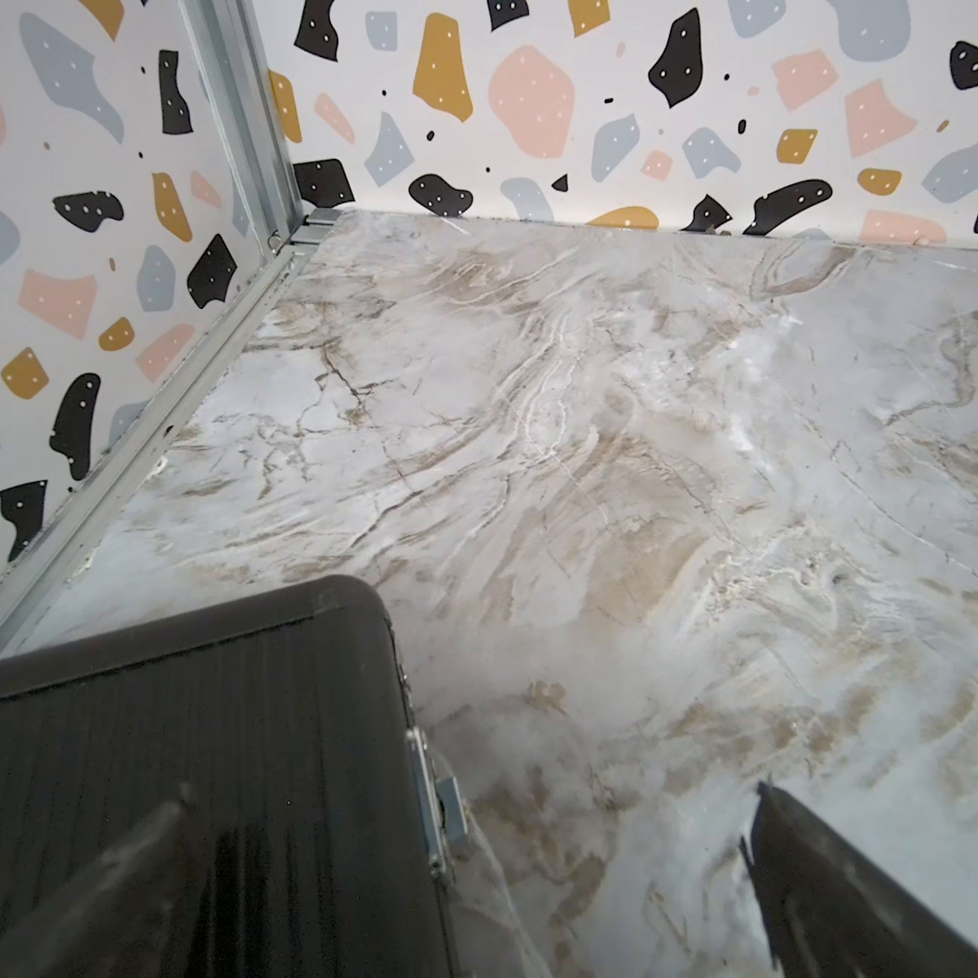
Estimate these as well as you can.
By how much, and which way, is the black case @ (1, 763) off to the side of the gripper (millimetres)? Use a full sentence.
Seen from the wrist camera, the black case @ (1, 763) is offset from the fingertips by 97 mm to the left.
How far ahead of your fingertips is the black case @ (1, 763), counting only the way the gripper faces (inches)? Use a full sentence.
For the fingertips to be even with the black case @ (1, 763), the arm must advance 0.6 in.
